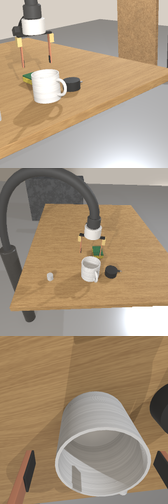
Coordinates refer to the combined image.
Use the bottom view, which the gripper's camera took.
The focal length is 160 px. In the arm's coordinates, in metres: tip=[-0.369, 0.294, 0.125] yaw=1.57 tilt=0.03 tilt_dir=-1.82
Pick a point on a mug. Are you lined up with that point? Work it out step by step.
Mug: at (100, 450)
Spot straight below the gripper: (86, 401)
Error right in the picture ≈ 0.023 m
Error up in the picture ≈ -0.073 m
Picture right, in the arm's axes = (cos(yaw), sin(yaw)) = (cos(1.57), sin(1.57)) = (0.001, 1.000)
Picture up, in the arm's axes = (-sin(yaw), cos(yaw)) = (-1.000, 0.001)
Move = error right × picture right + error up × picture up = 0.023 × (0.001, 1.000) + (-0.073) × (-1.000, 0.001) = (0.073, 0.023) m
Target = tip + move = (-0.369, 0.294) + (0.073, 0.023) = (-0.296, 0.317) m
Length of the move = √(0.073² + 0.023²) = 0.077 m
Lined up (within 0.02 m)? 0.077 ≥ 0.02, so no
